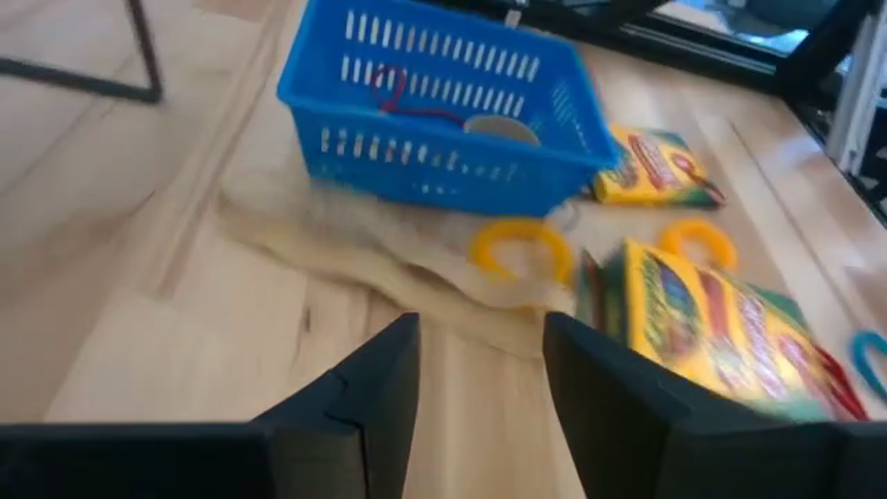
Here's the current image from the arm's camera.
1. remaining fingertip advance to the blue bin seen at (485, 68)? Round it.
About 19 centimetres along the axis.
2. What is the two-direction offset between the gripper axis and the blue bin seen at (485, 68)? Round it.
It's 1 centimetre right and 7 centimetres up.
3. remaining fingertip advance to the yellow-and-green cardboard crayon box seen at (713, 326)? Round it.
About 8 centimetres along the axis.
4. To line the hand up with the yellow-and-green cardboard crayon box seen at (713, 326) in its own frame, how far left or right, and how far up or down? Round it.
Move 11 centimetres right and 4 centimetres down.
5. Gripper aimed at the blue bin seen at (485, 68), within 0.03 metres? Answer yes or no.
no
